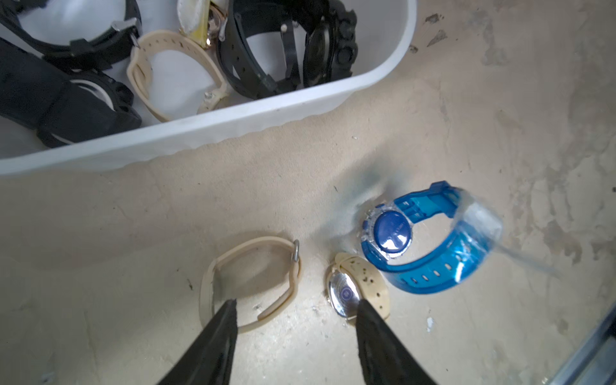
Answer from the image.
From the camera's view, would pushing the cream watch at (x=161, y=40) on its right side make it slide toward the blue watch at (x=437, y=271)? no
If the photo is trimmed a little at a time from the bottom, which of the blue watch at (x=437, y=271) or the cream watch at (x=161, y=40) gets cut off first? the blue watch
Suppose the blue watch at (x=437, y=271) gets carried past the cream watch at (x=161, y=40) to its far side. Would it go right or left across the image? left
